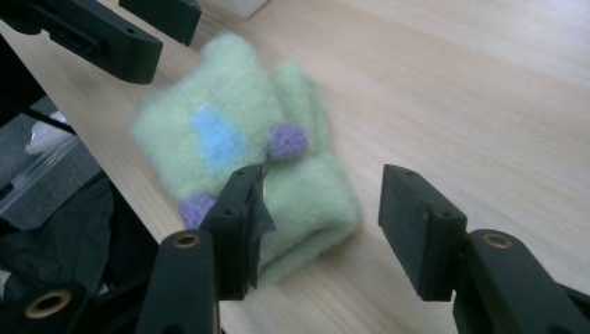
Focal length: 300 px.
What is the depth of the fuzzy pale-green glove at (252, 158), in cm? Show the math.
Real size ≈ 10.2 cm
Opposite edges: (198, 67), (311, 258)
Size in pixels = sqrt((311 - 198)^2 + (258 - 67)^2) = 222 px
Distance = focal length * real size / size in pixels = 300 * 10.2 / 222 = 13.8 cm
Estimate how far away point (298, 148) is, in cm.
12.9
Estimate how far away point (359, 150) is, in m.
0.154
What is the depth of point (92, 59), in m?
0.128
